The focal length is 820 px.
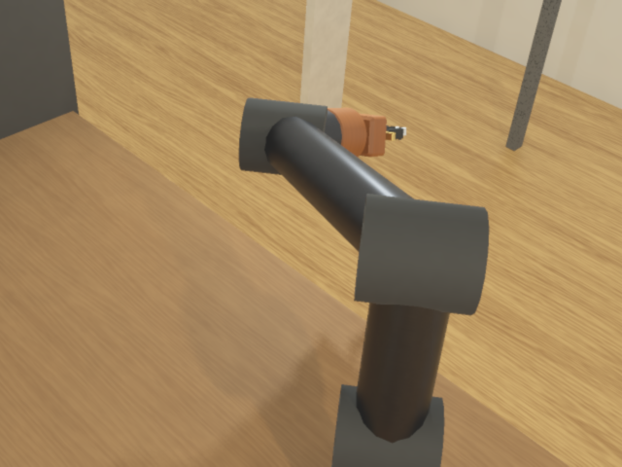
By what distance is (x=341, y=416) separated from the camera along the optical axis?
78.9 centimetres

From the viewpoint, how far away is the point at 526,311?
2.39m

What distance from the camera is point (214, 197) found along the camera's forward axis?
8.888 feet

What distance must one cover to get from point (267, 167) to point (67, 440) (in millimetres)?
421

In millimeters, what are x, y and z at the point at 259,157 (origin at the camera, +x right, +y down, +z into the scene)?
(-64, -94, 1013)

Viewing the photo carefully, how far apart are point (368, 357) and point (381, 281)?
0.11 meters

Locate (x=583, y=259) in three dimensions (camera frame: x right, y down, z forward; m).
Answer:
(0.849, 0.080, 2.590)

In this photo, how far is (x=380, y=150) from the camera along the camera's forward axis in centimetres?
111.7

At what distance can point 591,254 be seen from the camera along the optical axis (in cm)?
261.1

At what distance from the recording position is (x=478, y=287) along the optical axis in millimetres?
668

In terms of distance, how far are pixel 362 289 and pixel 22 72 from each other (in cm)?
102.8

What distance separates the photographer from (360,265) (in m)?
0.67

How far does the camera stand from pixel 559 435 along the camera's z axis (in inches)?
81.03

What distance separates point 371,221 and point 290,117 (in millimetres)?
367

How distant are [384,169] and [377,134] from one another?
5.905 feet

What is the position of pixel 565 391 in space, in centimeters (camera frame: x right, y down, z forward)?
(66.3, 41.3, 216.9)

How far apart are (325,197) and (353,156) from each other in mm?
74

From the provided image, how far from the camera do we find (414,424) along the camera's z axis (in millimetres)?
776
